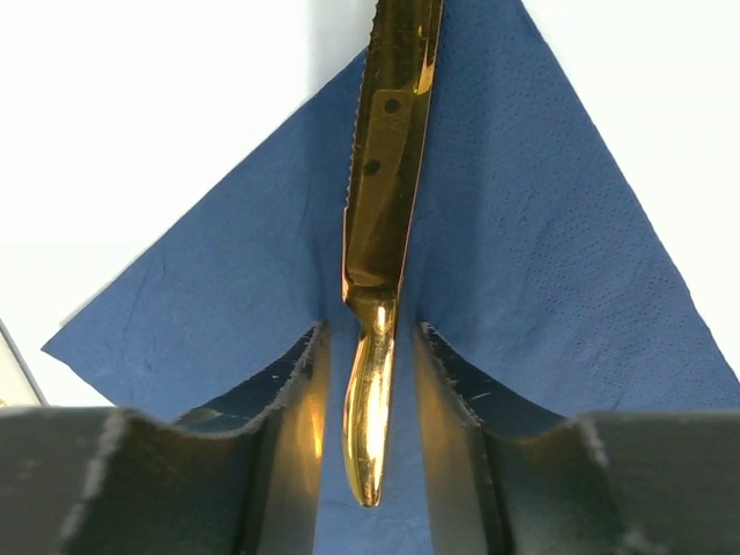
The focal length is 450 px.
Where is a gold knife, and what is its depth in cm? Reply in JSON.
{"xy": [387, 174], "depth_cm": 11.7}
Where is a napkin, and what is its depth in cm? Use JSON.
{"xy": [555, 266], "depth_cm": 13.1}
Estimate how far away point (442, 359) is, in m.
0.110
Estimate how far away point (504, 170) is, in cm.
12.0
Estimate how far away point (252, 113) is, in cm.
12.4
